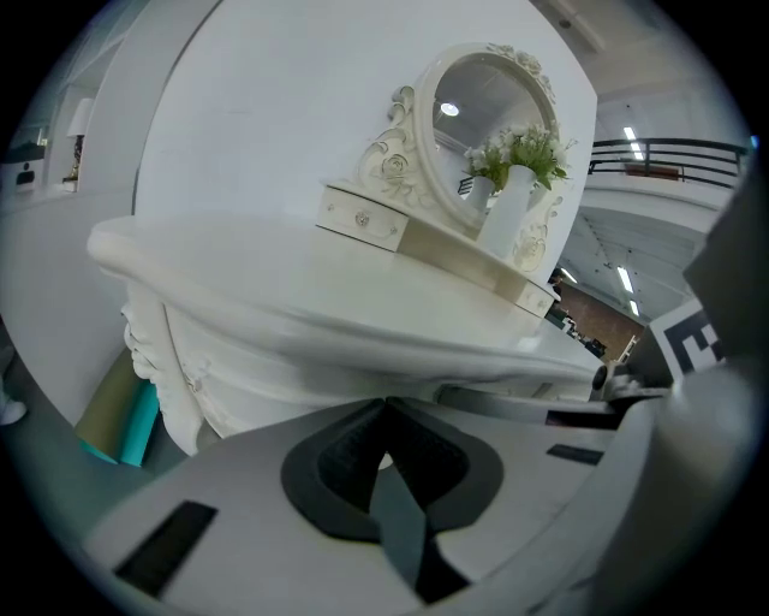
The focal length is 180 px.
- How wide is the drawer located at (356, 217) from the gripper's point of view? I need it in inches. Digits only.
= 2.9
- Find the distance between the drawer located at (356, 217) and the camera. I need it in inches. Digits only.
= 12.2
